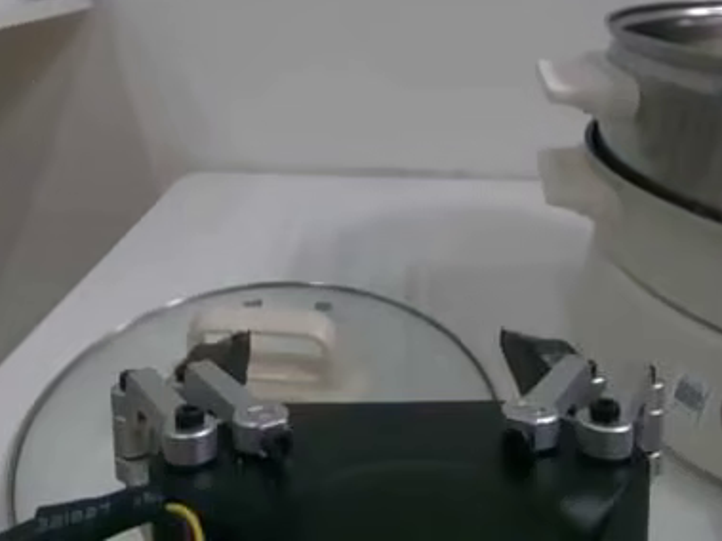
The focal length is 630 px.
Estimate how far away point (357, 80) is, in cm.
70.4
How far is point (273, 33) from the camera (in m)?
0.694
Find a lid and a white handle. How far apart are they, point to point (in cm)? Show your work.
Lid: at (307, 362), depth ≈ 35.6 cm
White handle: at (587, 84), depth ≈ 33.0 cm
Difference across the image ≈ 21.4 cm
Depth difference = 35.6 − 33.0 = 2.6 cm
Straight-line distance = √(difference across the image² + depth difference²) = √(21.4² + 2.6²) = 21.6 cm
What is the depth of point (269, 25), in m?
0.691
